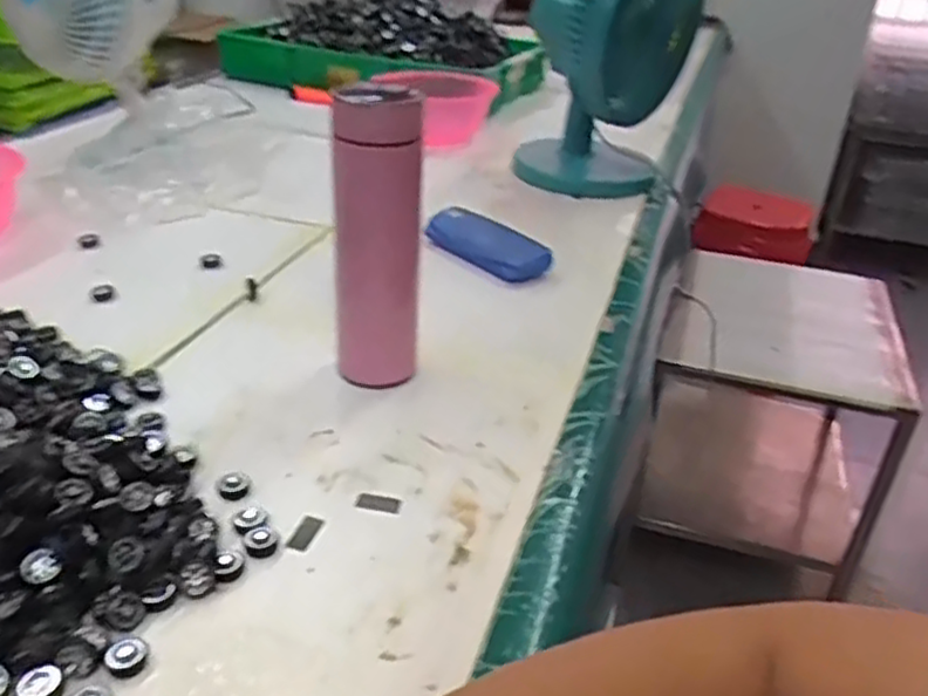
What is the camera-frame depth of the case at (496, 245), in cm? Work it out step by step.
Opposite edges: (432, 216), (545, 272)
True span parallel to the image plane ≈ 13.1 cm
Span in the image = √((545 − 432)² + (272 − 216)²) = 126 px
Focal length ≈ 800 px
Distance from the camera = focal length × true span ÷ span in the image = 800 × 13.1 ÷ 126 = 83.2 cm
